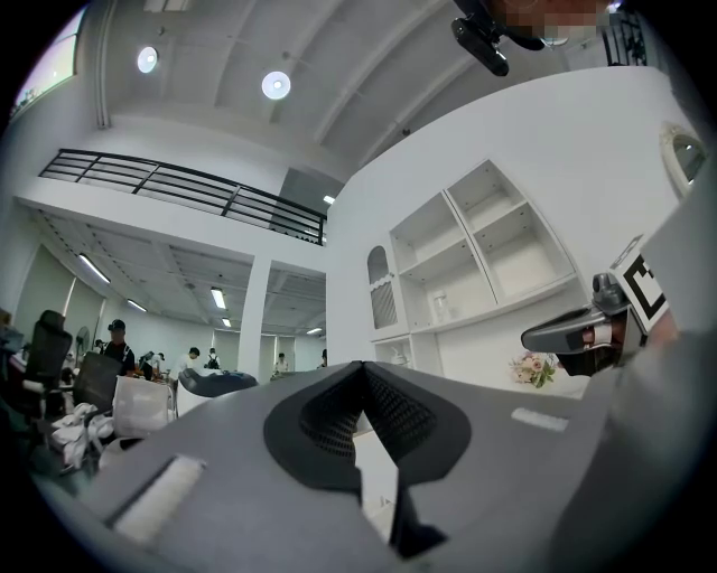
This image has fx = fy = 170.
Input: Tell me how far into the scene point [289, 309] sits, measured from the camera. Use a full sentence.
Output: In this image, the depth of point [289, 309] is roughly 4.12 meters.
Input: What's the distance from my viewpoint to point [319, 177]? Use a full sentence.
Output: Measured from the camera, point [319, 177] is 3.39 meters away.
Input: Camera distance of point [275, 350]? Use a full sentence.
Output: The picture puts point [275, 350] at a depth of 4.93 meters.
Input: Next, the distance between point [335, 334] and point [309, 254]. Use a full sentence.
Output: The straight-line distance between point [335, 334] and point [309, 254] is 1.14 meters.
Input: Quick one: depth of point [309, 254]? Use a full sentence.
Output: The camera is separated from point [309, 254] by 2.25 meters.
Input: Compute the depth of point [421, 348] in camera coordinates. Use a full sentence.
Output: The camera is separated from point [421, 348] by 0.76 meters.
